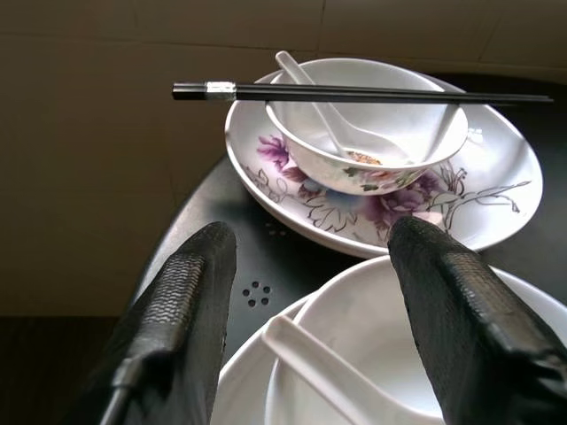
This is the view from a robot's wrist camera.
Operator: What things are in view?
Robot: White bowls, white spoons, a floral plate, black chopsticks and two dark gripper fingers are in view.
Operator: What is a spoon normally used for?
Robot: Eating soup or other food
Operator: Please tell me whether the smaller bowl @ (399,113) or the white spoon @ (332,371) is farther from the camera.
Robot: The smaller bowl
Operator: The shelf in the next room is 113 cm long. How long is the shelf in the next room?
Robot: 113 cm
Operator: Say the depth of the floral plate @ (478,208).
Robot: 24.2 centimetres
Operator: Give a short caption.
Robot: Gripper above tableware on a dark surface
